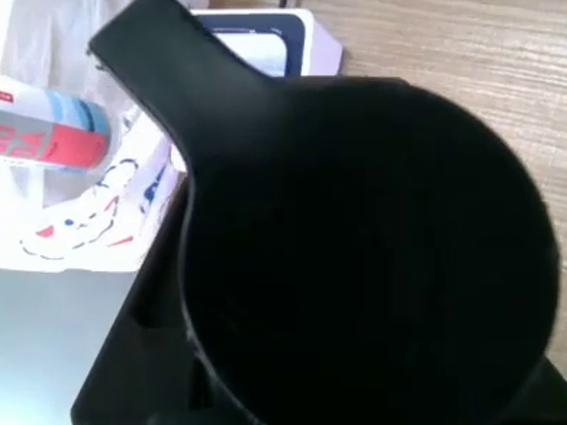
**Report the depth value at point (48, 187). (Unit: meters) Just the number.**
0.396

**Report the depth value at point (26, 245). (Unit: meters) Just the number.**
0.303

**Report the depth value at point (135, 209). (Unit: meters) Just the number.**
0.337

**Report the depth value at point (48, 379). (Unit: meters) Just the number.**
1.322

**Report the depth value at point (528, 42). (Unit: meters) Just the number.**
0.298

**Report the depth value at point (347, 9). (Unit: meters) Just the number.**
0.335

